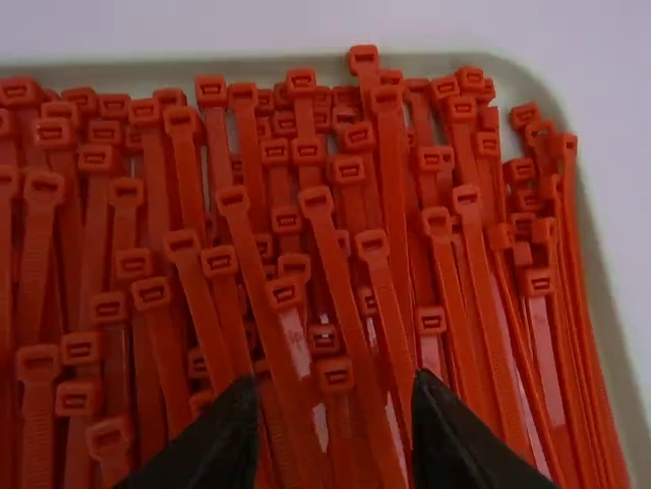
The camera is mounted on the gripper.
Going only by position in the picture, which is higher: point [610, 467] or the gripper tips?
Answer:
the gripper tips
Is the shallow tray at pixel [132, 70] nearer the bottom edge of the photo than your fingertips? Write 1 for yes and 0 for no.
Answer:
0
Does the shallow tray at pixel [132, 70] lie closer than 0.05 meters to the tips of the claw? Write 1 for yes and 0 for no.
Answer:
0
